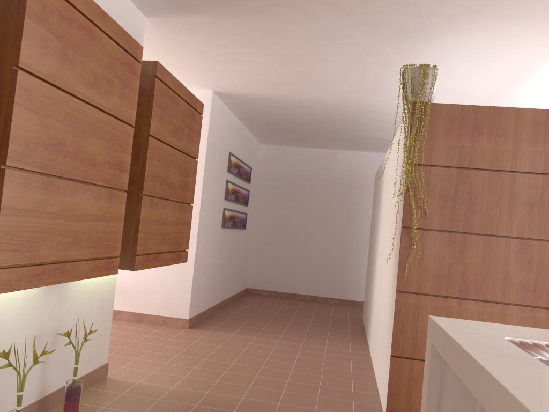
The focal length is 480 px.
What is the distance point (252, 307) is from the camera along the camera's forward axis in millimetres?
6622

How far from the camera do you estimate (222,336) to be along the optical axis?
15.5 ft

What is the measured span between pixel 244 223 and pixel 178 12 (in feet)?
14.1

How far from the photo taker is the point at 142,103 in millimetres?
2715

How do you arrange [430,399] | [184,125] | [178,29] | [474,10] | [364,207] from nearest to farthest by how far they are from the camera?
[430,399], [474,10], [184,125], [178,29], [364,207]

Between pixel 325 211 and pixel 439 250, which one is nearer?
pixel 439 250

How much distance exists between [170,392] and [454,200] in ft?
7.12

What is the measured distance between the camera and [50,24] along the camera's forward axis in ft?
5.75

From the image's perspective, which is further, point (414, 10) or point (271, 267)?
point (271, 267)

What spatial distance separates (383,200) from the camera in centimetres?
469

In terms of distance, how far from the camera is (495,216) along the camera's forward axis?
2904 millimetres

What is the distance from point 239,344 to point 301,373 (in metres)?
0.91

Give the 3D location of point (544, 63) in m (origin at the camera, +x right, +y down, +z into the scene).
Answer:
(1.97, -1.03, 3.46)

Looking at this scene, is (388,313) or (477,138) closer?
(477,138)

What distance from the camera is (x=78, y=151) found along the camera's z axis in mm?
2006

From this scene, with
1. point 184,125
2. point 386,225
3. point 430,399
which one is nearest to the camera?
point 430,399

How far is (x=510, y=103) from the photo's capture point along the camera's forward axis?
4455mm

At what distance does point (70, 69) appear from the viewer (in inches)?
74.8

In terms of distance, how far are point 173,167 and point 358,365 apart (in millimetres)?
2382

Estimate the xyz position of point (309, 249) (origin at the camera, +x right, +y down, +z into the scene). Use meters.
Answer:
(0.56, 0.70, 7.76)

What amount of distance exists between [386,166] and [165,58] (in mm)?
2305

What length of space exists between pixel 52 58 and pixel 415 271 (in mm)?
2279

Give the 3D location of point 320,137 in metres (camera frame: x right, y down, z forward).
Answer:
(0.67, -1.00, 6.88)
